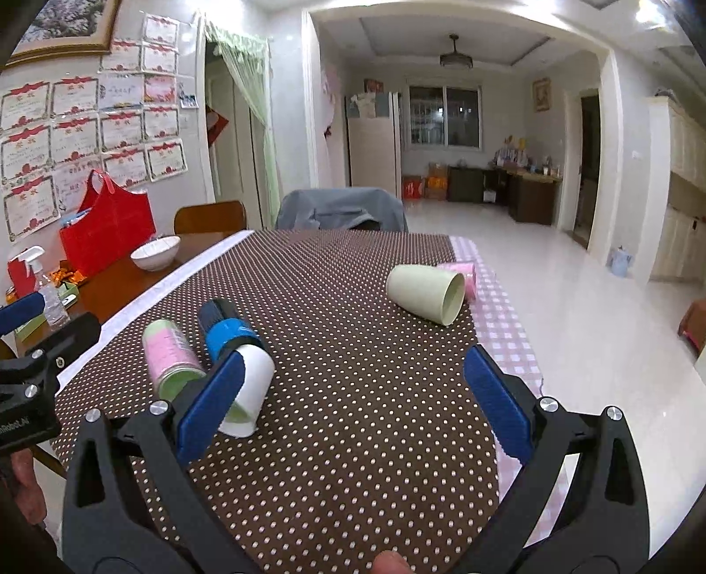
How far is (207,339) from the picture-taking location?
0.284 metres

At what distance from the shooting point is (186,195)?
1.310m

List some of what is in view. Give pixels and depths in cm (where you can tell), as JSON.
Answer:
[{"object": "pink cup", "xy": [470, 277], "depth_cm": 39.0}, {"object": "pale green cup", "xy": [426, 292], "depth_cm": 35.8}, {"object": "white cup", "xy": [247, 389]}]

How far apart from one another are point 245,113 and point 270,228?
1146mm

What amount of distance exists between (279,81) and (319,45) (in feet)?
1.944

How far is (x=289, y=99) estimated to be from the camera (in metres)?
2.026

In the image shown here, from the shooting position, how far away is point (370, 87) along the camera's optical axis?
3.312 meters

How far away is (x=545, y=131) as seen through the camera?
2.994m

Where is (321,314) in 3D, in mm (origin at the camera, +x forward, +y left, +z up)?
(415, 51, -63)

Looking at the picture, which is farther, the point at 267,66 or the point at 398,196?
the point at 398,196

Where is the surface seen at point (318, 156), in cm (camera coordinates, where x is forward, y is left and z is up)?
(234.0, 32.7, 107.4)

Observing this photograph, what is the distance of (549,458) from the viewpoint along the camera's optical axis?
0.043m

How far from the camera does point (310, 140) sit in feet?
7.162

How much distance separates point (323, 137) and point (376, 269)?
7.585 feet

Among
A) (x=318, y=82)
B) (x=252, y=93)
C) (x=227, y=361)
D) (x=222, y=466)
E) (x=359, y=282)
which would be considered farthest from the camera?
(x=318, y=82)

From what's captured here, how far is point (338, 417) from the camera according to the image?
0.248 m

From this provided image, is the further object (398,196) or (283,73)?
(398,196)

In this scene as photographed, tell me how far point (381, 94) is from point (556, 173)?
269.2 cm
